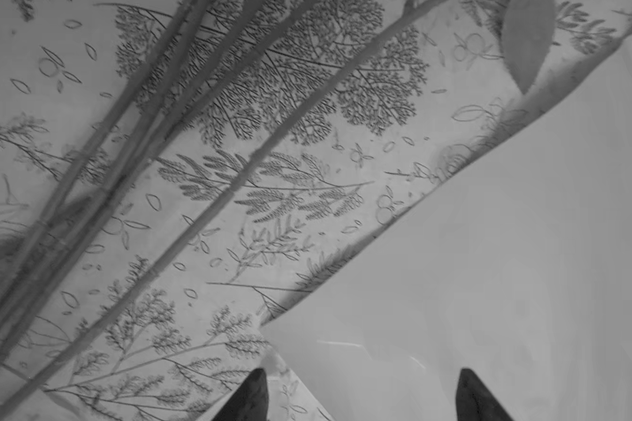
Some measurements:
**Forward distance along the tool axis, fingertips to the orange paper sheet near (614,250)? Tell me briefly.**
Looks like 0.124 meters.

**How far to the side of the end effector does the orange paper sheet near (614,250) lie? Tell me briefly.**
I'd say 0.179 meters to the right.

